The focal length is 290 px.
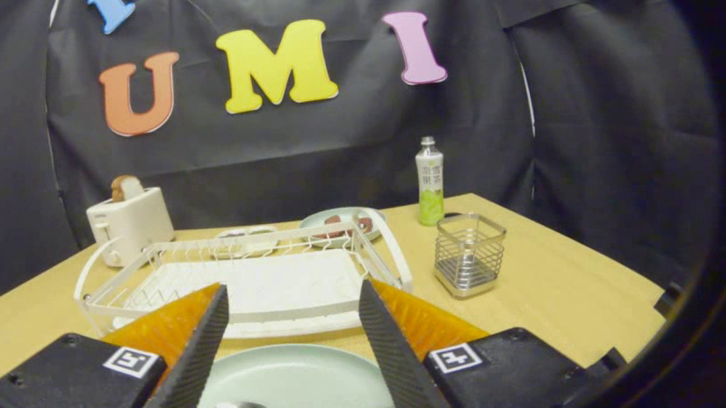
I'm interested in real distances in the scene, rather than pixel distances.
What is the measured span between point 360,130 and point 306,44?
1.116ft

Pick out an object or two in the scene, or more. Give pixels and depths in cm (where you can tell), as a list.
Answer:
- bottle (430, 181): 61.3 cm
- white dish rack (250, 277): 44.2 cm
- white toaster (130, 221): 44.3 cm
- wooden bench (566, 290)
- wire basket (469, 254)

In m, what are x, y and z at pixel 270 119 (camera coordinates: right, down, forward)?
(-0.258, -0.275, 0.765)

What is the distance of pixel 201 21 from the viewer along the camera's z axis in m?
0.627

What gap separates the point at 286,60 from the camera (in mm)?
726

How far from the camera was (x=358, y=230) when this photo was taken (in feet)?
1.632

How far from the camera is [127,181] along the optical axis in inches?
19.46

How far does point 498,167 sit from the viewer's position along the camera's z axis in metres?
0.919

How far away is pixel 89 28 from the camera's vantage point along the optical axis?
48.9 cm

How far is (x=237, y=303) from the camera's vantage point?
1.202ft

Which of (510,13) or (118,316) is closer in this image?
(118,316)

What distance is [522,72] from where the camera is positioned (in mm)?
835

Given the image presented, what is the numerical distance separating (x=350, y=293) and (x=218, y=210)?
59.1cm

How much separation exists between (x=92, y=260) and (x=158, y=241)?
1.040 feet

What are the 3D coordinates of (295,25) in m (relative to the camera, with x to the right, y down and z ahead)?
(-0.172, -0.612, 0.701)

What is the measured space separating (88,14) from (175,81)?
624 millimetres

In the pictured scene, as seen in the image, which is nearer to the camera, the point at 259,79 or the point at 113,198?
the point at 113,198

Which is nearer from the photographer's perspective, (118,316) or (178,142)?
(118,316)
